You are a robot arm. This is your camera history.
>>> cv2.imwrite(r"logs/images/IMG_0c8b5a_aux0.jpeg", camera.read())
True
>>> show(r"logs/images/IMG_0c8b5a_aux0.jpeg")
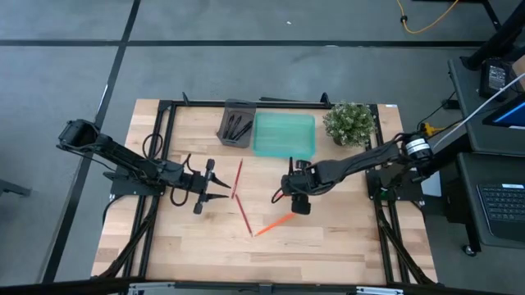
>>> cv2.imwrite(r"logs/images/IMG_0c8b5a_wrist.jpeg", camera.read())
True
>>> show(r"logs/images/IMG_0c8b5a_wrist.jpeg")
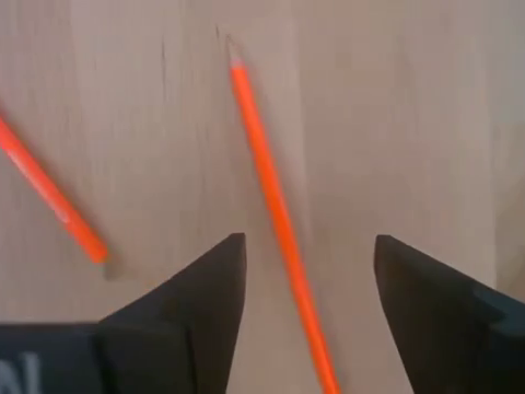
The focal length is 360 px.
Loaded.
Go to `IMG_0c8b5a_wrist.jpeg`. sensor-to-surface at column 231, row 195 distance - 0.163 m.
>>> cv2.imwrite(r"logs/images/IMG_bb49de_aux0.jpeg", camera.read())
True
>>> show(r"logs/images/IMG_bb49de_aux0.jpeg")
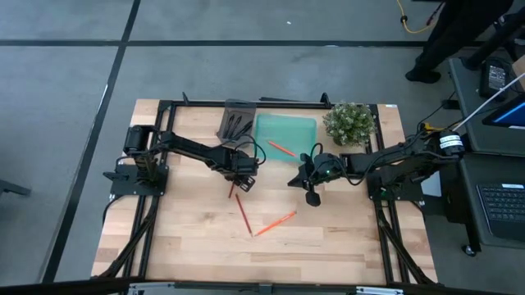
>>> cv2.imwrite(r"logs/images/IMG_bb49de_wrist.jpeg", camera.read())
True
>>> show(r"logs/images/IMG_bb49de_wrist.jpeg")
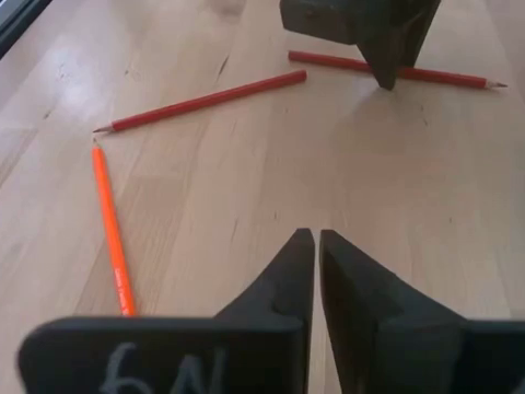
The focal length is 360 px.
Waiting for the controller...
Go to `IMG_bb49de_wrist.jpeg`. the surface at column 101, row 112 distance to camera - 0.301 m.
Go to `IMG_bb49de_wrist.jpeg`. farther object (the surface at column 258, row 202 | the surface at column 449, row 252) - The surface at column 258, row 202.
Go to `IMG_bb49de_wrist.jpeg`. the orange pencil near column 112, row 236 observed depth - 0.227 m.
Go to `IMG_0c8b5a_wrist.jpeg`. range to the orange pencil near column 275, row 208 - 0.164 m.
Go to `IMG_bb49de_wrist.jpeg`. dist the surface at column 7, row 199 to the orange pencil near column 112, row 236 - 0.094 m.
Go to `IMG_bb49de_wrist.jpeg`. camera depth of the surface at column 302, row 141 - 0.258 m.
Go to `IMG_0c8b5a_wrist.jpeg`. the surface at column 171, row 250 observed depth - 0.163 m.
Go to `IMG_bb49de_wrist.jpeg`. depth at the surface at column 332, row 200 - 0.227 m.
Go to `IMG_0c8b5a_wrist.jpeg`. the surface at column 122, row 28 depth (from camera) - 0.154 m.
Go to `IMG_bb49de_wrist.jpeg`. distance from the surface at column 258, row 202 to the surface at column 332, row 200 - 0.048 m.
